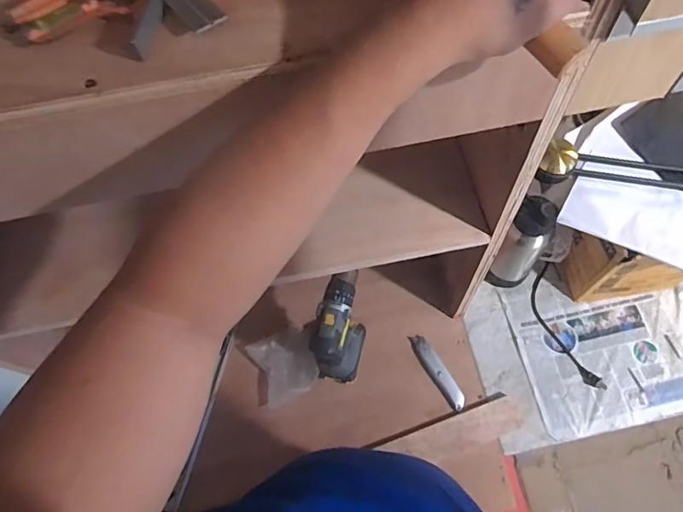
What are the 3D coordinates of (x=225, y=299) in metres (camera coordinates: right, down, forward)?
(-0.075, 0.028, 0.321)

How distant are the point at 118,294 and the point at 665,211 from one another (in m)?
0.803

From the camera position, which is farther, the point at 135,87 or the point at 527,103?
the point at 527,103

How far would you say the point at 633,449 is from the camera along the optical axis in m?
1.661

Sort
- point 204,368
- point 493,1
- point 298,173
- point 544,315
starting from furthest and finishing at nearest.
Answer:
point 544,315 > point 204,368 > point 298,173 > point 493,1

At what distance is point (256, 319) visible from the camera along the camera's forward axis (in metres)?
1.005

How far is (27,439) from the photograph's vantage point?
0.259m

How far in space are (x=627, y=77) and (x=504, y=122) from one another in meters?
0.103

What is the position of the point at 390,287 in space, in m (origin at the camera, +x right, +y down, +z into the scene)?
(0.101, 0.064, 0.988)

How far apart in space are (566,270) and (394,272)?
1.151 ft

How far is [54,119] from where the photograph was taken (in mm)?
349

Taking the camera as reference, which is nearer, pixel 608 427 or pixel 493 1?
pixel 493 1

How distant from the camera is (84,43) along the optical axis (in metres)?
0.337

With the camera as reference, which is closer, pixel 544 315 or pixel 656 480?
pixel 544 315

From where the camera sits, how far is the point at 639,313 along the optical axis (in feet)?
3.059

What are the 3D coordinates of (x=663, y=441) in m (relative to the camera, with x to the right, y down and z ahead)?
(1.125, 0.649, 1.623)

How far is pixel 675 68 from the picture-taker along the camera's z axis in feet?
1.264

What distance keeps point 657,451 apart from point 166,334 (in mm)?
1896

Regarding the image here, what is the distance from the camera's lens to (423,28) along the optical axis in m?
0.263

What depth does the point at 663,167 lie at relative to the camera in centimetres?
78.1

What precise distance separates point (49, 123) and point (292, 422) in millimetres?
682

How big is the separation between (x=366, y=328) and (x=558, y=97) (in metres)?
0.626

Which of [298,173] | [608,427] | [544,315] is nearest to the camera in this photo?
[298,173]
